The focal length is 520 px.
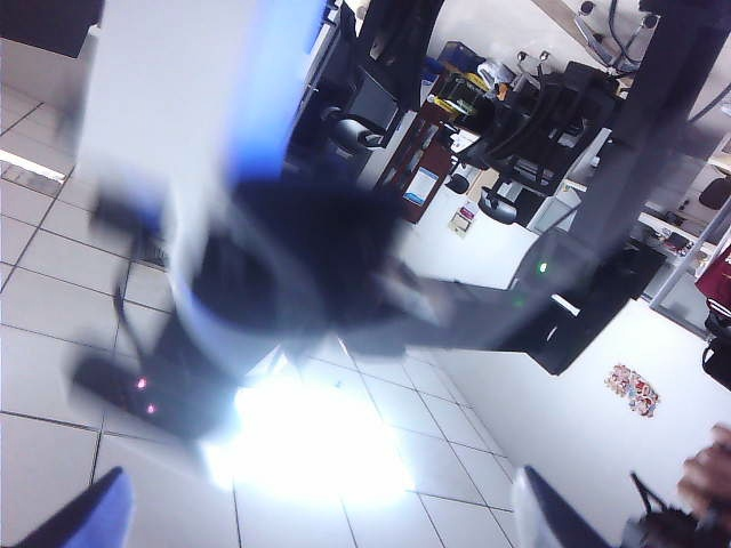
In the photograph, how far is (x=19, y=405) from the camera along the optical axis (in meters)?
2.061

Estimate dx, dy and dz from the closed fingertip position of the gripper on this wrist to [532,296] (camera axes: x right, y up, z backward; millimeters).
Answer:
(156, 15, -381)

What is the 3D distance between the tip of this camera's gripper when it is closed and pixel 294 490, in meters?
2.600

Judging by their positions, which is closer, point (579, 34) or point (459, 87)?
point (579, 34)

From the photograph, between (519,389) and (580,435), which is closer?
(580,435)

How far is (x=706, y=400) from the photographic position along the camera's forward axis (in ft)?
9.090

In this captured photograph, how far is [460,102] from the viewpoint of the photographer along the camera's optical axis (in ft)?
16.690

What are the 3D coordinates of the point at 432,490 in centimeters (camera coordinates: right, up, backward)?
(34.7, -126.0, -301.2)

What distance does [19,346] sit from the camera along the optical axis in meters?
2.332

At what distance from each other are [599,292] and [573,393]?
10.917 ft

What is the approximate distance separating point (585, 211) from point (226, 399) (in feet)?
1.259

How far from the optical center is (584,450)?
3.326 m

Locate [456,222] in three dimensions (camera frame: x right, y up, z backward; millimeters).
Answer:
(821, 491, -5061)

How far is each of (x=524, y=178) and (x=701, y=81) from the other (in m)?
2.632

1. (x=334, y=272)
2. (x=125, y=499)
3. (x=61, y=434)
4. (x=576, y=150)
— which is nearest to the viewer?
(x=125, y=499)

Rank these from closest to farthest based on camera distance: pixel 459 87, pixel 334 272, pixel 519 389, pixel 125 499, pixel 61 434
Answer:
pixel 125 499 < pixel 334 272 < pixel 61 434 < pixel 519 389 < pixel 459 87

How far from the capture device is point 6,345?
2.292m

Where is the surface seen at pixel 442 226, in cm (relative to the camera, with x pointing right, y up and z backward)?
(71.3, 46.4, -525.1)

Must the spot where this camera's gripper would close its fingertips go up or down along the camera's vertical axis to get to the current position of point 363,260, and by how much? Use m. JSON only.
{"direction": "up", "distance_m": 0.042}

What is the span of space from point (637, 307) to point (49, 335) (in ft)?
10.818

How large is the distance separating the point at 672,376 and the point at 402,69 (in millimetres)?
2362

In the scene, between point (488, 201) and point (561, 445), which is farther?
point (561, 445)

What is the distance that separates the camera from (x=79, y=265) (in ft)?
10.302

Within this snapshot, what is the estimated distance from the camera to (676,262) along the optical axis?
3.106 meters

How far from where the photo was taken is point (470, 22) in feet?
13.106

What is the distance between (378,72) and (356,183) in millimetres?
1699

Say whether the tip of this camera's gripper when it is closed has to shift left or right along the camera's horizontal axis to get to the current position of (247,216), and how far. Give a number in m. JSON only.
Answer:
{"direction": "left", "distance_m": 0.029}
